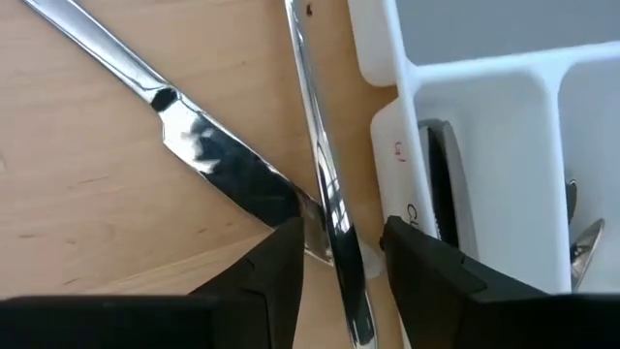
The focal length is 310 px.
Estimate the distance between the fingertips and the knife at (201, 142). (in cm) A rough figure will do. around 6cm
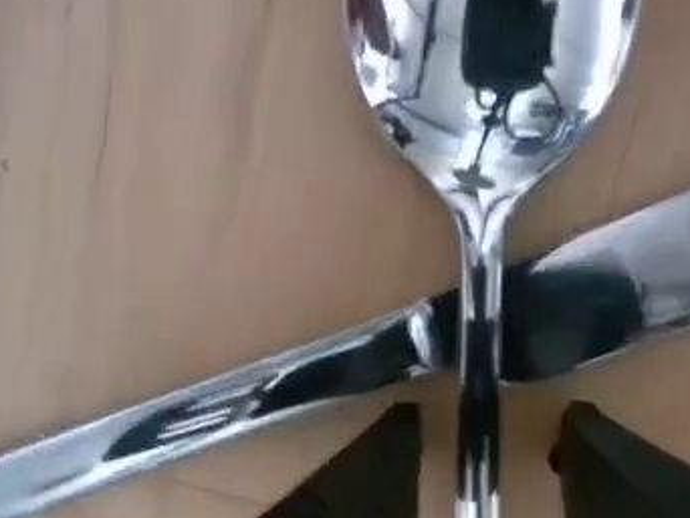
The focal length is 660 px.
Estimate the distance between the fingertips and the spoon. (in cm) A rough figure will do. around 6cm
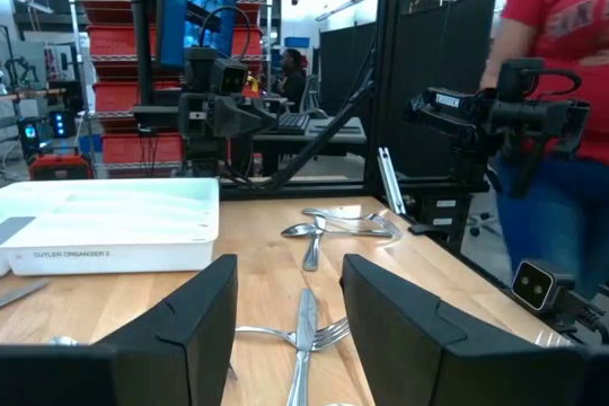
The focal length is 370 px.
Estimate the distance between the fingertips and the handle at (300, 379). (in cm) A rough figure will do. around 24cm
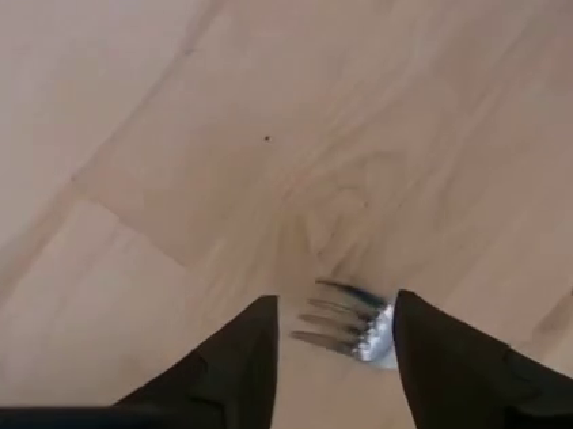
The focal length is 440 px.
Estimate the distance between the fingertips and the shiny fork. (in cm) A rough figure will do. around 7cm
